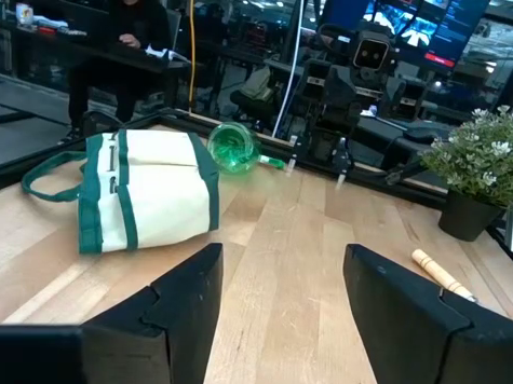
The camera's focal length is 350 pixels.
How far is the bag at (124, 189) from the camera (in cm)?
38.5
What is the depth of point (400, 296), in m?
0.07
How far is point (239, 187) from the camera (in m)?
0.58
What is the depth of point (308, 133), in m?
0.76
